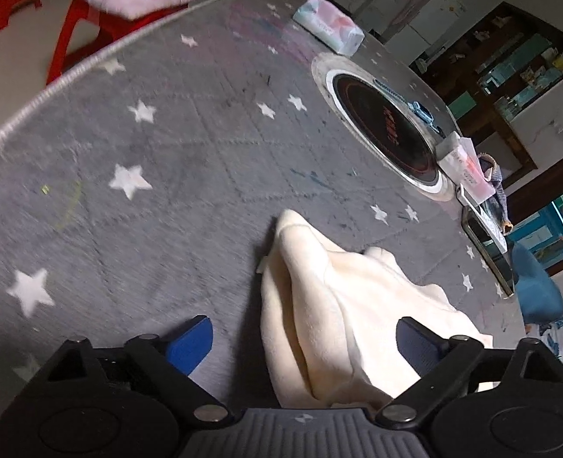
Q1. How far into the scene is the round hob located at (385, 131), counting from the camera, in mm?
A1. 467 millimetres

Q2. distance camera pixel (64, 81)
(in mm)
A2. 187 millimetres

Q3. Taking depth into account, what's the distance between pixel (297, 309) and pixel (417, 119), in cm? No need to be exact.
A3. 59 centimetres

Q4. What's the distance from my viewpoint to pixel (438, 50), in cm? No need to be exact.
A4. 385 centimetres

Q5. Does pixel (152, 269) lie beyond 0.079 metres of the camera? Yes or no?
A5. Yes

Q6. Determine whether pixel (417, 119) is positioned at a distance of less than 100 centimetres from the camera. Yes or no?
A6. Yes

